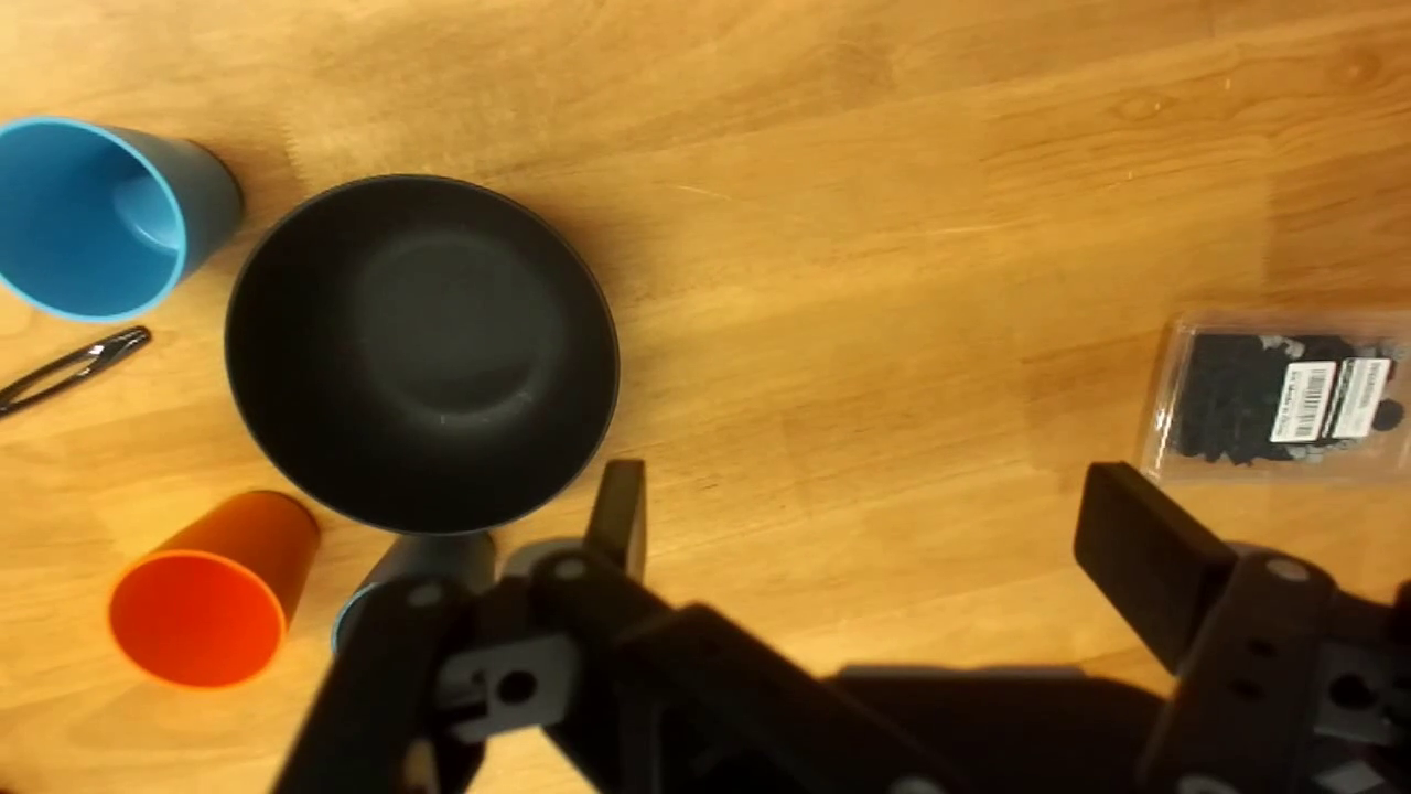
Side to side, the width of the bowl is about 7 in.
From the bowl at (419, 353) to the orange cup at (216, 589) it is 7 in.
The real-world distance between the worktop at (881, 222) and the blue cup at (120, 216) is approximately 15 in.
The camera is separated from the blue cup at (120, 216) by 15 in.
